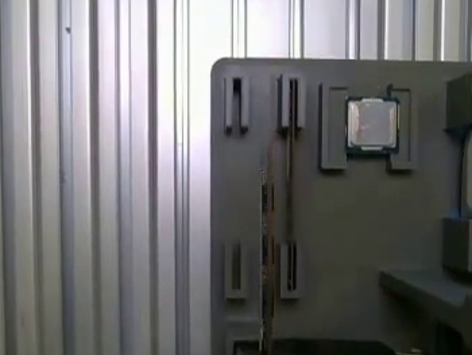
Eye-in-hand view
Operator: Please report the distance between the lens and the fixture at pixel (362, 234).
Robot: 35.9 cm.
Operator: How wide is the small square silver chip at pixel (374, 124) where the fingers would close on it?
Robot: 3.3 cm.
